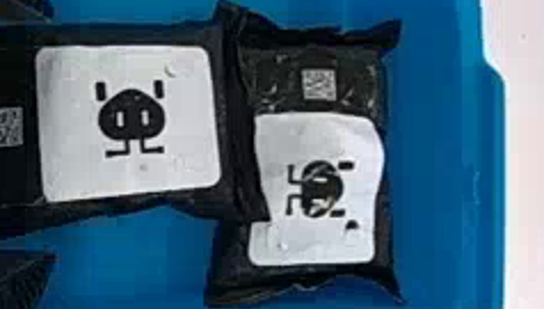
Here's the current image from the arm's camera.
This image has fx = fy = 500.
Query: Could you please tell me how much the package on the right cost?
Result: I'm sorry, but the photo can't tell me what that package cost.
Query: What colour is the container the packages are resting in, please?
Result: The container is blue.
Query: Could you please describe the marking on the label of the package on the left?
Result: It has a simple black cartoon design with a rounded snout-like shape, two small marks above it and two leg-like lines below.
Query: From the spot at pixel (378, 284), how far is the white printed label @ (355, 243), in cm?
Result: roughly 2.9 cm
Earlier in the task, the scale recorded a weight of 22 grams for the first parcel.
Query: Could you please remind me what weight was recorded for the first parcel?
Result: The recorded weight for the first parcel was 22 grams.
